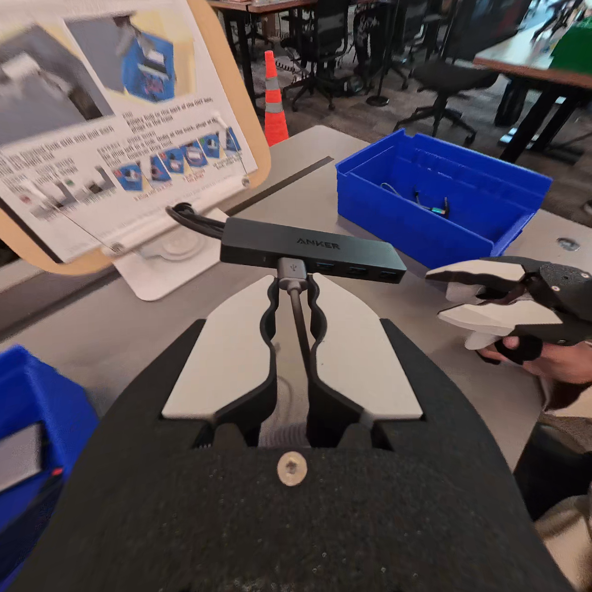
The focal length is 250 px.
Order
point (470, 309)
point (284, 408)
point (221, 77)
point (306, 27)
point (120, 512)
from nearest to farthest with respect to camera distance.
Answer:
point (120, 512) → point (470, 309) → point (284, 408) → point (221, 77) → point (306, 27)

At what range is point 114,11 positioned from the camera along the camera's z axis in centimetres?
26.2

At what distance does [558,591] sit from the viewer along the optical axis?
3.8 cm

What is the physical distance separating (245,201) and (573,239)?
2.114ft

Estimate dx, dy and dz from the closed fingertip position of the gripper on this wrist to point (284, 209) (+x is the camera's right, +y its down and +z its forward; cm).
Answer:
(-2.4, -17.7, 39.4)

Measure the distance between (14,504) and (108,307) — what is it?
244 mm

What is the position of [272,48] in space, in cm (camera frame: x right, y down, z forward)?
(-38.1, -399.1, 401.1)

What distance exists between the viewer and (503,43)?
4.307 ft

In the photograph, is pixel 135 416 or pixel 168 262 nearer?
pixel 135 416

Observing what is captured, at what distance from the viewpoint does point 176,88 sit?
0.306 m

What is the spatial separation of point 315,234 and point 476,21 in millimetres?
2942

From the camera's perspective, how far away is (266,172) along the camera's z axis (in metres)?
0.402

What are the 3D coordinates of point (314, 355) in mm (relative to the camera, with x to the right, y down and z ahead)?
(6, 19, 79)

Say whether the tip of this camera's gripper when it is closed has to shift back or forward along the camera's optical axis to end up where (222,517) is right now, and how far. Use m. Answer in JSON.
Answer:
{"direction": "back", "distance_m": 0.100}

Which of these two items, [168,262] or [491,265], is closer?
[491,265]

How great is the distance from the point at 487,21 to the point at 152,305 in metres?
2.975

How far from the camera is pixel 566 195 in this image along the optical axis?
1702mm

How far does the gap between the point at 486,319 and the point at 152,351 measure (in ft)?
1.317

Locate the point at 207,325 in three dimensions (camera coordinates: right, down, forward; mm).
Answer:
(-32, 11, 90)

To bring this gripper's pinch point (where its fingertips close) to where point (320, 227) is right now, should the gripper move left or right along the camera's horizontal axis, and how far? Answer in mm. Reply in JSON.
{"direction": "right", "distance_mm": 51}

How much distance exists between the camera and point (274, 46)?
405.0 cm

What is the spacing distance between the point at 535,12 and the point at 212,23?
8.109 metres

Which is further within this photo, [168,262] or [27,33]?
[168,262]

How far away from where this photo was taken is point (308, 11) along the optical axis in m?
2.268

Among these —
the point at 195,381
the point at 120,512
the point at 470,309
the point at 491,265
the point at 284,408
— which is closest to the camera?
the point at 120,512

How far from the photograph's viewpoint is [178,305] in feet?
1.315

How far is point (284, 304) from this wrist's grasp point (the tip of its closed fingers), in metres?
0.255
